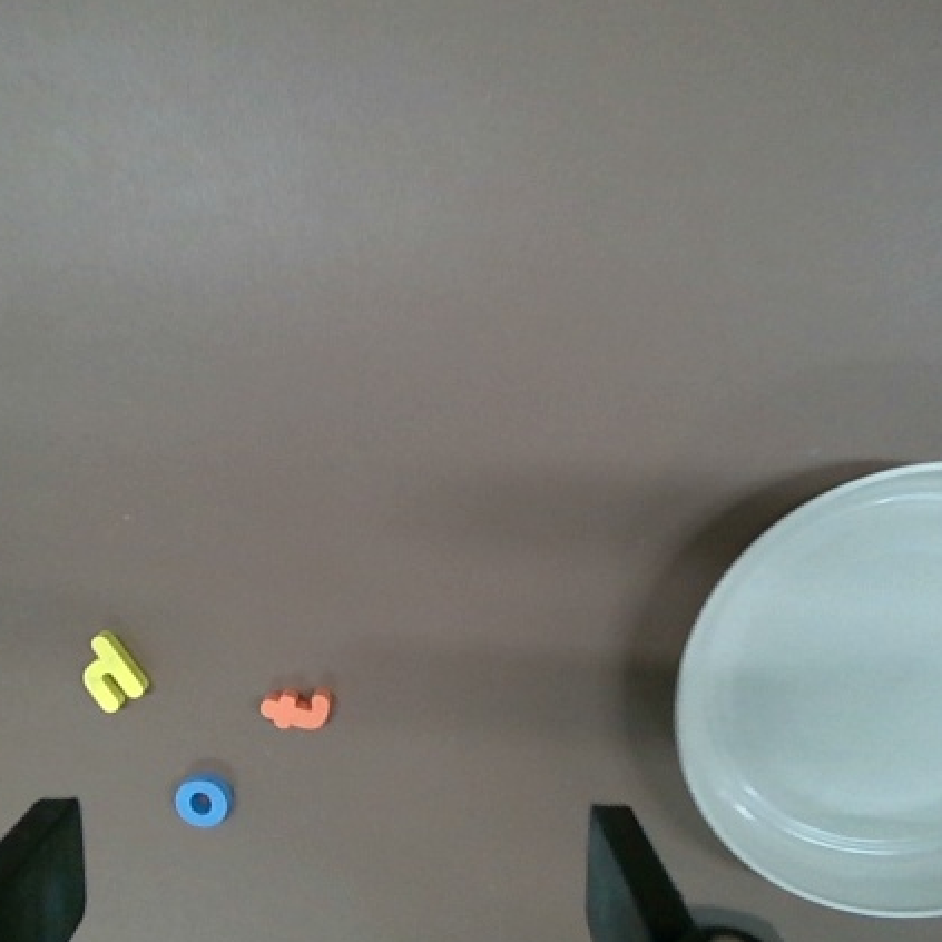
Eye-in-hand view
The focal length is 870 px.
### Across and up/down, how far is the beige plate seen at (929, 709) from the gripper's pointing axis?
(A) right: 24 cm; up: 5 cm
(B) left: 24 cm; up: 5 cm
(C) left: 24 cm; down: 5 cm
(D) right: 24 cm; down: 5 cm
D

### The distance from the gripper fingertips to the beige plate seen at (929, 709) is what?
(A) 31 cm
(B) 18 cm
A

